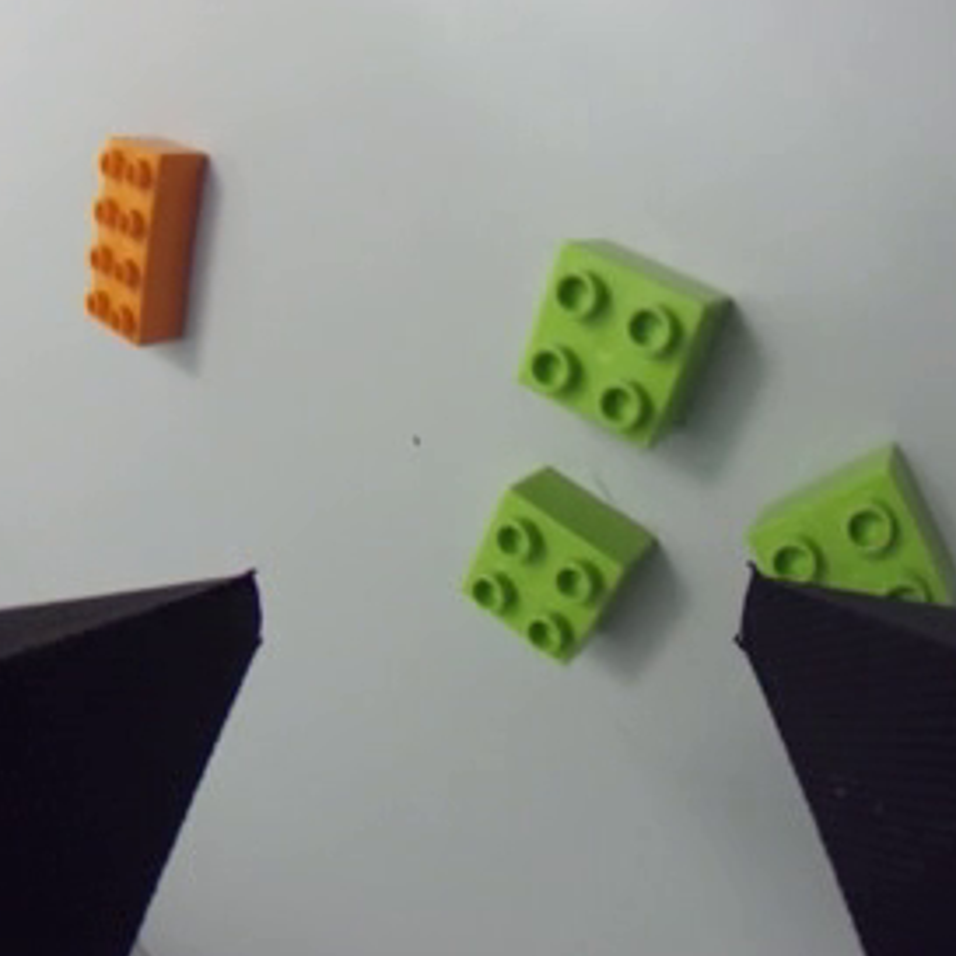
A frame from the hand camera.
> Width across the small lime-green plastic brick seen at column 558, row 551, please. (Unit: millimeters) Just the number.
31
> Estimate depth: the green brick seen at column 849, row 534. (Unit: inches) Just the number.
5.2
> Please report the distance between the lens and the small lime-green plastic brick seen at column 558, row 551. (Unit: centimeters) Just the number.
16.7
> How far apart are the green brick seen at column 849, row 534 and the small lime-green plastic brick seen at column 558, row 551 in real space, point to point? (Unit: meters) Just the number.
0.062
